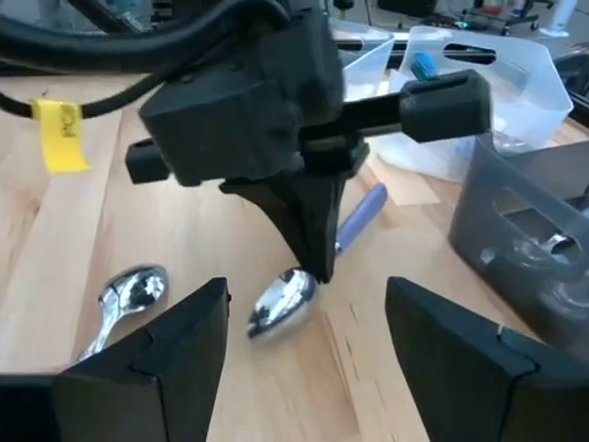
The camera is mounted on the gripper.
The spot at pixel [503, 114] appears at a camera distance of 32.0 cm.
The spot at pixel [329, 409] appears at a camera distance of 19.6 cm.
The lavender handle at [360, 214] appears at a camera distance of 28.9 cm.
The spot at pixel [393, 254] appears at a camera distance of 28.6 cm.
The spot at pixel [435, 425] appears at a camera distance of 8.3 cm.
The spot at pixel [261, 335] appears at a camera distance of 21.2 cm.
